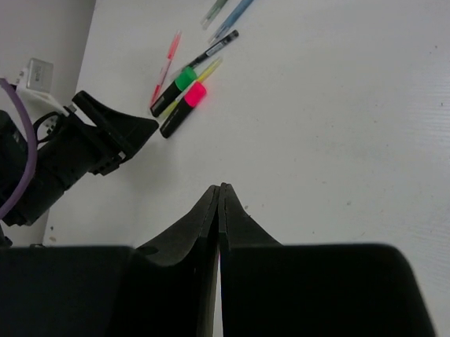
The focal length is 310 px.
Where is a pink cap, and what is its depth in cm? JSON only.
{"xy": [196, 93], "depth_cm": 46.9}
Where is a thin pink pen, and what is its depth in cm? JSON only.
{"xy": [173, 46], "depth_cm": 53.8}
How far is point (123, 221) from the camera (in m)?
0.546
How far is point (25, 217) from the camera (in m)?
0.321
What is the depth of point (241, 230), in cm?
8.9
